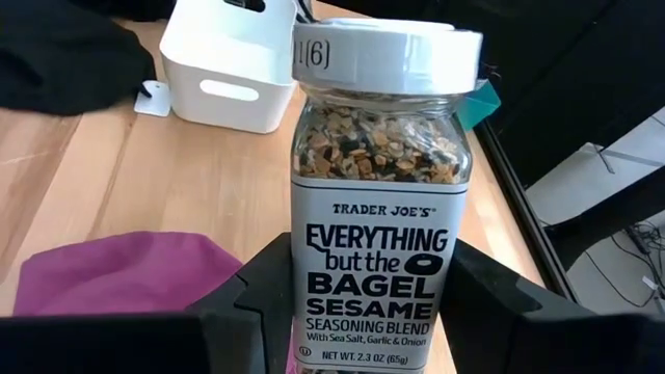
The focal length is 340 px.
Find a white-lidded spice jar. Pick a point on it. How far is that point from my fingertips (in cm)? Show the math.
Where the fingertips would meet: pixel (368, 246), depth ≈ 10.9 cm
White-lidded spice jar: pixel (384, 72), depth ≈ 6.6 cm
Ahead = object depth − fingertip depth = 6.6 − 10.9 = -4.3 cm
Right of the fingertips ≈ -0.1 cm
Down from the fingertips ≈ -4.2 cm
Total distance = √(ahead² + right² + down²) = √((-4.3)² + (-0.1)² + (-4.2)²) = 6.0 cm
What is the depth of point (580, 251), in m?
1.59
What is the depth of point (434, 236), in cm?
7.9
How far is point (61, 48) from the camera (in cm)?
36.4
